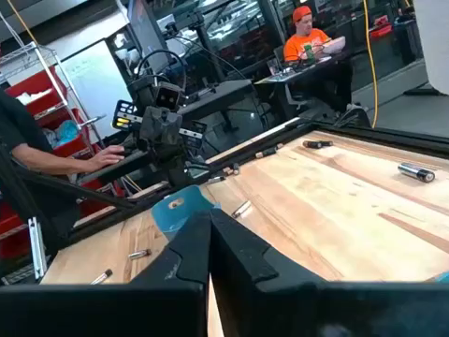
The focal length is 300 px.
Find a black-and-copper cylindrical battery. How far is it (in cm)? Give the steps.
Pixel: (408, 168)
Edges: (398, 165), (433, 179)
Size in the image = sqrt((433 - 398)^2 + (179 - 165)^2) = 38 px
Real size: about 4.8 cm
Distance = focal length * real size / size in the image = 300 * 4.8 / 38 = 37.9 cm
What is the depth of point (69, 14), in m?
3.451
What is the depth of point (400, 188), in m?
0.406
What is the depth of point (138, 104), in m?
0.645
